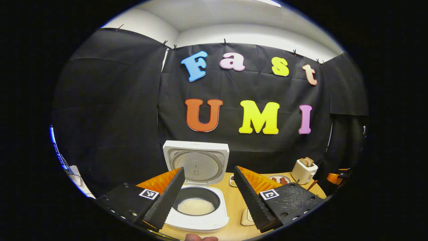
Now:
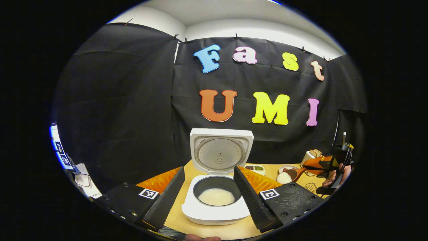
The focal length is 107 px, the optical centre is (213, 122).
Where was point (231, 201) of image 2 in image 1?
[210, 210]
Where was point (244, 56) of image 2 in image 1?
[231, 62]
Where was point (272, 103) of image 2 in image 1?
[260, 111]
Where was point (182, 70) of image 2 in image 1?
[169, 78]
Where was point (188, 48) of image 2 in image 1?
[176, 55]
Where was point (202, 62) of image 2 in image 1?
[189, 70]
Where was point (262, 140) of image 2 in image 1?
[250, 150]
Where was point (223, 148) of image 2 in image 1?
[198, 162]
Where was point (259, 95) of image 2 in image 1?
[246, 104]
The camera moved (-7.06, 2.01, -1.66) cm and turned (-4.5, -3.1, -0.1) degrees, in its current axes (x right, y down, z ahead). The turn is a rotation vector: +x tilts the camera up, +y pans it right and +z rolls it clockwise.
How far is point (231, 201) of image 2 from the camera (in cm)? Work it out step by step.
Match in image 1: (210, 210)
Lens distortion: too large to triangulate
Depth ≈ 32.8 cm
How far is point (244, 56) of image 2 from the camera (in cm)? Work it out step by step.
Match in image 1: (231, 62)
Lens distortion: too large to triangulate
Depth ≈ 75.1 cm
